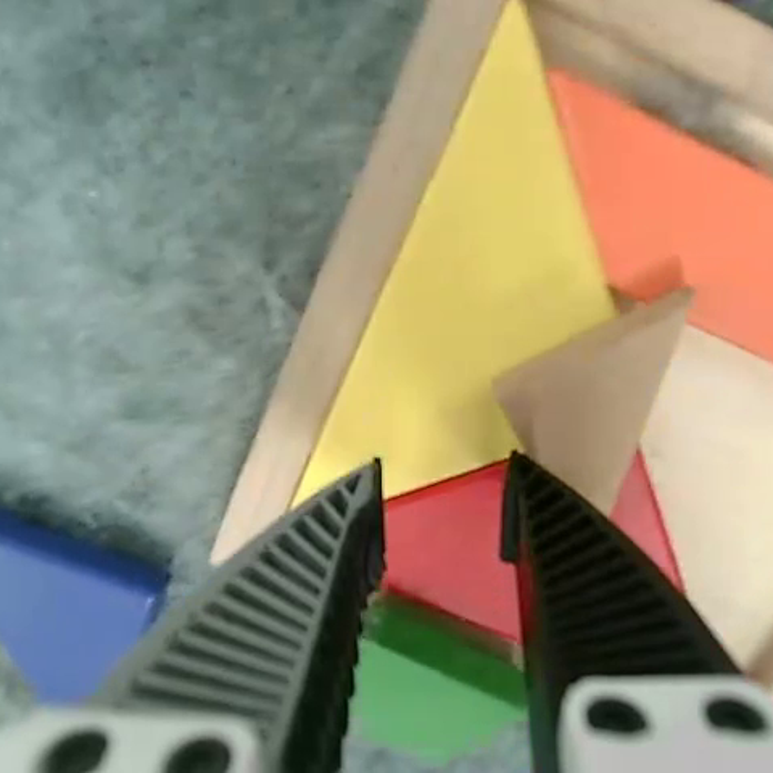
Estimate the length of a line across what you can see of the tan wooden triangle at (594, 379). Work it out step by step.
Physical size ~ 1.9 cm
Opposite edges: (533, 356), (654, 403)
Apparent size = sqrt((654 - 533)**2 + (403 - 356)**2) = 130 px
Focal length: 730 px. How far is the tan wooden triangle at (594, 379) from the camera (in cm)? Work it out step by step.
Distance = focal length * physical size / apparent size = 730 * 1.9 / 130 = 10.7 cm
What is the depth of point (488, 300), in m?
0.108
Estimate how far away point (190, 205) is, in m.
0.114
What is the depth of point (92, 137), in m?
0.111
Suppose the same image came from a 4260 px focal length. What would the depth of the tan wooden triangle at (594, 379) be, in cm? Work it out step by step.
Distance = focal length * physical size / apparent size = 4260 * 1.9 / 130 = 62.3 cm
